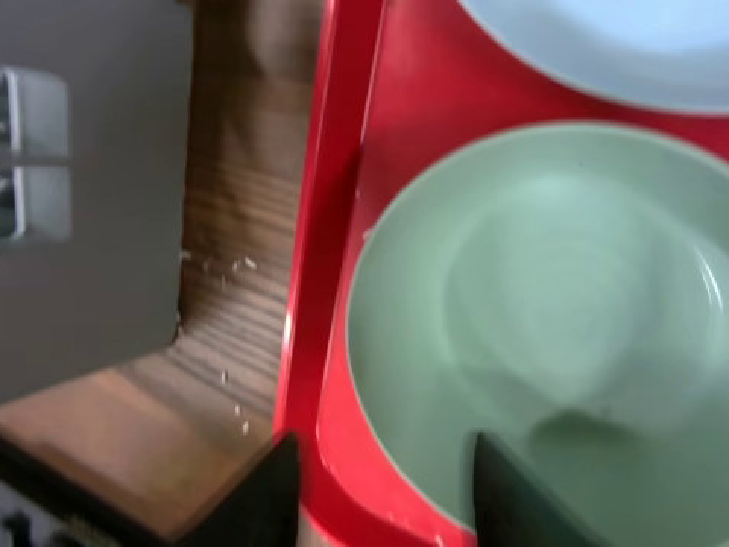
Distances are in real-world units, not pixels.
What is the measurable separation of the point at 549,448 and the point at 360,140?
0.428 ft

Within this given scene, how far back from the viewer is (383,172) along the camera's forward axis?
0.185 meters

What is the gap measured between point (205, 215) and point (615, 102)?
173 mm

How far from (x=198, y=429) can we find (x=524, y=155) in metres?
0.214

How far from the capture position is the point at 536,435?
0.565 feet

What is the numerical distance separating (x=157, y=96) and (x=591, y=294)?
0.597 feet

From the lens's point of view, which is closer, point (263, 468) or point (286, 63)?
point (263, 468)

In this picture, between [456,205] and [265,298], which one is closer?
[456,205]

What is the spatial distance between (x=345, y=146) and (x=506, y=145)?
61mm

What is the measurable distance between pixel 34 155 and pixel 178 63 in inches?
2.67

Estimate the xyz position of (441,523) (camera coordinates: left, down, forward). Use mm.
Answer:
(-32, 105, 205)

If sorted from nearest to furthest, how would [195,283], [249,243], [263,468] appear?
1. [263,468]
2. [249,243]
3. [195,283]

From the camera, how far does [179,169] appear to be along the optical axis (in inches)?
8.69

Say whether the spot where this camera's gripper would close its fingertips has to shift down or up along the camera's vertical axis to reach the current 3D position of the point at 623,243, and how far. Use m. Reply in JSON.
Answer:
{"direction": "up", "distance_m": 0.044}

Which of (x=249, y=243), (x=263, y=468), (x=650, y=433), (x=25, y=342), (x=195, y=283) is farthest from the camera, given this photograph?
(x=195, y=283)

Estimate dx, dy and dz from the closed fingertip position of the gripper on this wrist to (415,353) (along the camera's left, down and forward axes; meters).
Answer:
(-0.014, -0.006, 0.082)

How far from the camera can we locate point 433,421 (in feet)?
0.584

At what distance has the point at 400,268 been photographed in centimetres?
16.7

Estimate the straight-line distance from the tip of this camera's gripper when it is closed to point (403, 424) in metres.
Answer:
0.084

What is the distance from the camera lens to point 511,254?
16.8 centimetres

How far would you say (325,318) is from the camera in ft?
0.673

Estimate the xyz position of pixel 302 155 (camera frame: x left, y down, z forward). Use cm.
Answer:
(2.5, -4.8, 20.0)

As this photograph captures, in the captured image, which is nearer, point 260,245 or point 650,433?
point 650,433

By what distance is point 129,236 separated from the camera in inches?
8.30

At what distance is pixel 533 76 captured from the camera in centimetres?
15.5

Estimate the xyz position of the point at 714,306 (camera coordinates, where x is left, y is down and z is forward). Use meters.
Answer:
(-0.106, 0.010, 0.144)

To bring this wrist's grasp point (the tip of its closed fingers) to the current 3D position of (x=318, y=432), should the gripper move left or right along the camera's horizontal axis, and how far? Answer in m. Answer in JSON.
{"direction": "left", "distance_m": 0.025}
